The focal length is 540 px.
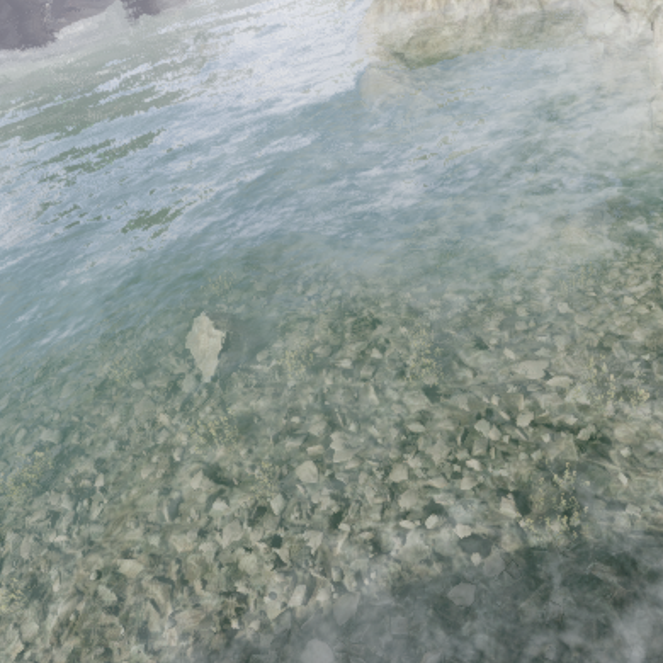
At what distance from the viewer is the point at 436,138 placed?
8.50m

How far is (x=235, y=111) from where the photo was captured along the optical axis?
12518mm

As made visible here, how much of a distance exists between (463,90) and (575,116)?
1.74 meters

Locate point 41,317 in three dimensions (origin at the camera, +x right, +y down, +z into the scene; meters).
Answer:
(-3.86, -0.22, 7.35)

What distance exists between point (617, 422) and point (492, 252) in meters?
2.85

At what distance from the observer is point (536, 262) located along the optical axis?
5845mm

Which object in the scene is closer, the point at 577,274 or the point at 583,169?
the point at 577,274

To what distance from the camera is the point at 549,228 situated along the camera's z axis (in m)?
5.80

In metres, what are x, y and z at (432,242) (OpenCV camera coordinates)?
(1.39, -1.24, 7.34)

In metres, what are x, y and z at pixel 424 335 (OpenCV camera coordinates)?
(0.85, 0.02, 4.96)

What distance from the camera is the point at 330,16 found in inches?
704

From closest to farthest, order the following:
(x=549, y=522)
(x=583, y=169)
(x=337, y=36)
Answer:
(x=549, y=522)
(x=583, y=169)
(x=337, y=36)

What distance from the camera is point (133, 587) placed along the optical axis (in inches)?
159

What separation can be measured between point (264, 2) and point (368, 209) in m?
19.2

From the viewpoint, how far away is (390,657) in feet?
10.4

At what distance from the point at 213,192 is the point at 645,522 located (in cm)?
808

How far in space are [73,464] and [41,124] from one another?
14181 mm

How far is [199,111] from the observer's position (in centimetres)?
1317

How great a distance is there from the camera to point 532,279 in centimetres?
532

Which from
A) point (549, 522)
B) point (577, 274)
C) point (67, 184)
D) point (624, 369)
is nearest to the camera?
point (549, 522)

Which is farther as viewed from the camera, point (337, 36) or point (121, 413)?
point (337, 36)

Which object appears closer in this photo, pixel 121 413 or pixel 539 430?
pixel 539 430

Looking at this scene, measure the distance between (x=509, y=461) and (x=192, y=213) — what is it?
265 inches
